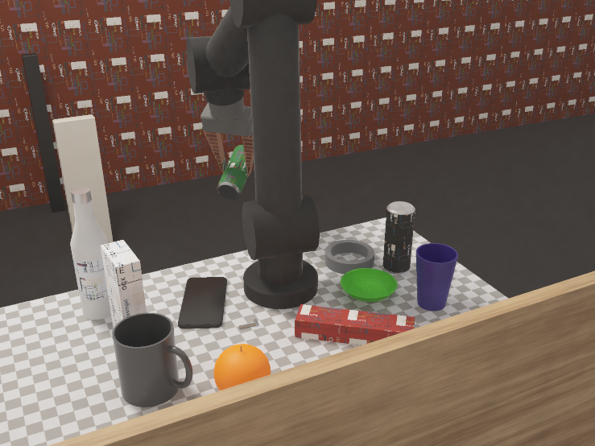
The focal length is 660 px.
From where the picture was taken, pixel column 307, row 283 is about 118 cm away.
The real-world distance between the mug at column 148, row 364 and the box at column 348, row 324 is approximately 33 cm.
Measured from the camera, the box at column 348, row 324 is 107 cm away.
